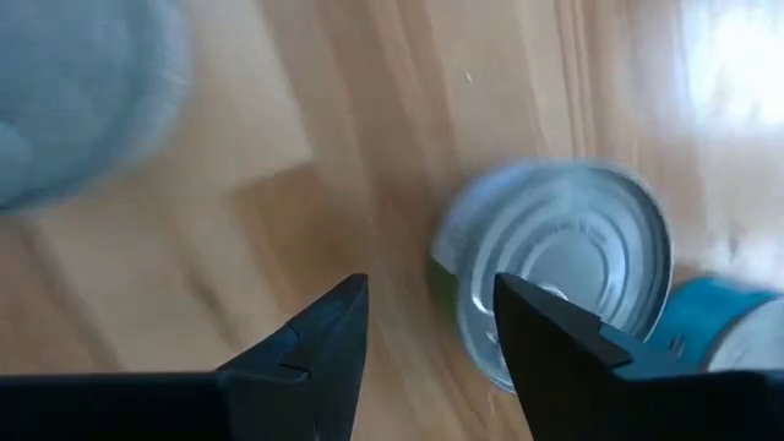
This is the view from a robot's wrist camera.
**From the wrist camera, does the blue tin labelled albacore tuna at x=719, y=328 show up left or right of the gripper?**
right

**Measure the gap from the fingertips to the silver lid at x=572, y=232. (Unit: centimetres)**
~6.2cm

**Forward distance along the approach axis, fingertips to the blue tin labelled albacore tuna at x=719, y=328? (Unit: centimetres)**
~5.1cm

